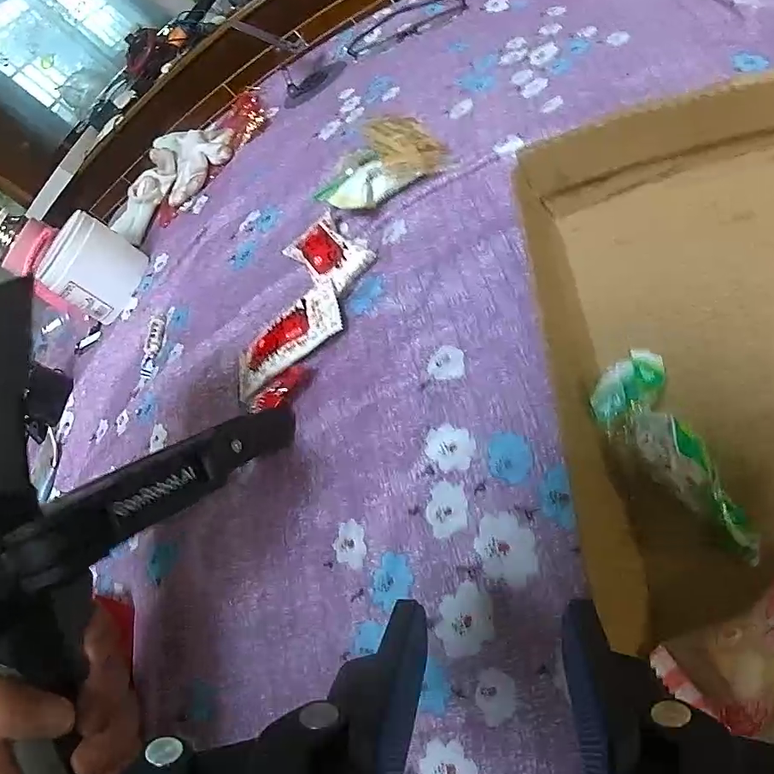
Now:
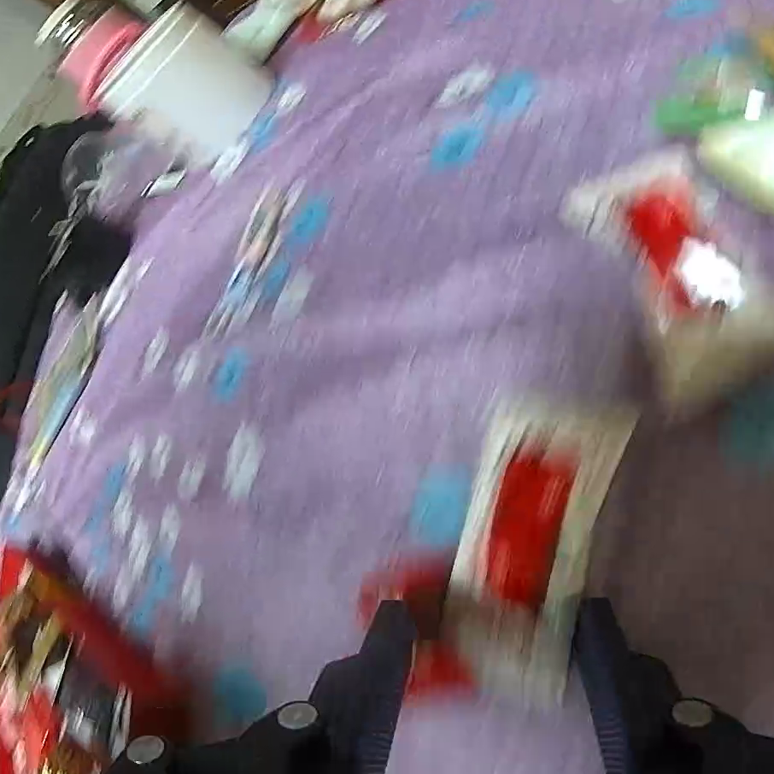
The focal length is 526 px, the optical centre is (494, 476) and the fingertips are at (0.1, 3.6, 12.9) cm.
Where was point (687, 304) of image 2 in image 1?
[321, 267]
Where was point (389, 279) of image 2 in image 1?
[218, 324]
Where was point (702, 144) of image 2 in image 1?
[331, 198]
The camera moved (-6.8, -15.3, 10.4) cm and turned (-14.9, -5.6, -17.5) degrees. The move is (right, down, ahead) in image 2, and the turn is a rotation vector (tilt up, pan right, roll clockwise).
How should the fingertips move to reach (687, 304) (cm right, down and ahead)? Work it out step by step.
Same point in image 1: (321, 267)
Lens distortion: too large to triangulate
Estimated depth ~ 11.9 cm
Right of the camera ~ 4.8 cm
Down from the camera ~ -4.3 cm
Offset = (right, down, depth) - fingertips = (4.8, -4.3, 11.9) - (0.1, 3.6, 12.9) = (4.7, -7.9, -1.0) cm
Between the fingers? no
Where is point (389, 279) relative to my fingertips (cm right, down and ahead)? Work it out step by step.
Same point in image 1: (218, 324)
Lens distortion: too large to triangulate
Estimated depth ~ 17.3 cm
Right of the camera ~ -3.7 cm
Down from the camera ~ -6.9 cm
Offset = (right, down, depth) - fingertips = (-3.7, -6.9, 17.3) - (0.1, 3.6, 12.9) = (-3.8, -10.5, 4.4) cm
Between the fingers? no
